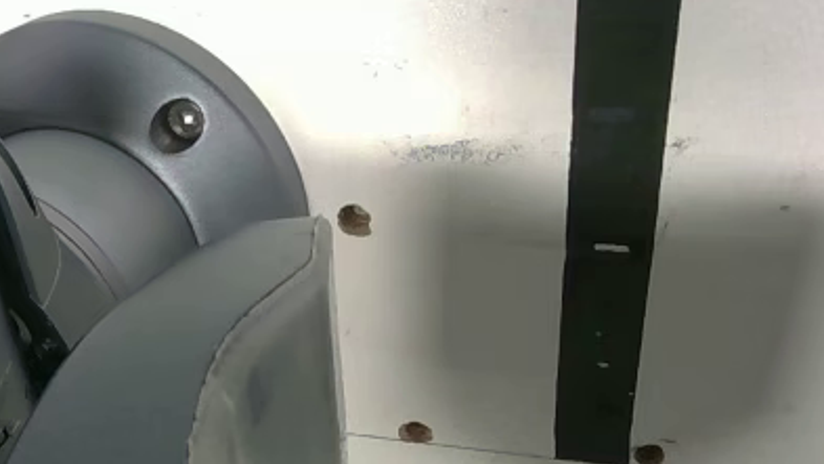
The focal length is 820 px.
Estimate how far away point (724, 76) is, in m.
0.168
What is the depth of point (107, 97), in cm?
18.9
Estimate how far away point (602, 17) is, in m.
0.168
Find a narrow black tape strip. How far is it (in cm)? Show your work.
Pixel: (625, 154)
Edges: (572, 155), (663, 165)
Size in pixels = sqrt((663 - 572)^2 + (165 - 155)^2) = 92 px
Real size ≈ 2.0 cm
Distance = focal length * real size / size in pixels = 820 * 2.0 / 92 = 17.8 cm
